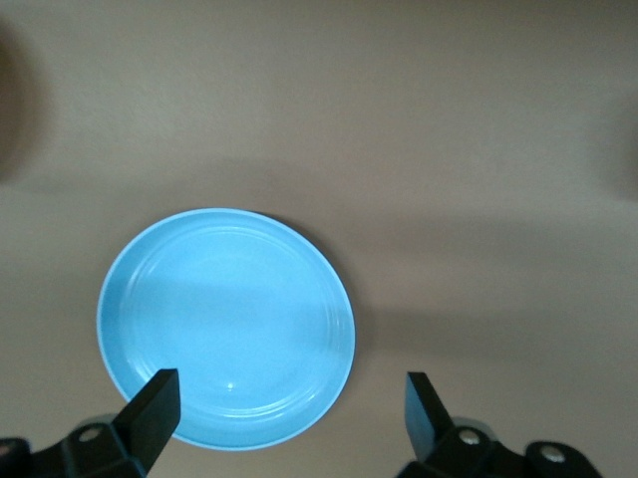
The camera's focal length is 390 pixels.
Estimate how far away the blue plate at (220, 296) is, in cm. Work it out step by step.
True span ≈ 19.9 cm
Edges: (125, 248), (330, 407)
Span in the image = √((330 - 125)² + (407 - 248)²) = 259 px
Depth = focal length · true span / span in the image = 390 · 19.9 / 259 = 30.0 cm
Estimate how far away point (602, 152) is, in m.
0.286
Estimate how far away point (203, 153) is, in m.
0.295
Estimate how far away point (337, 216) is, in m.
0.300
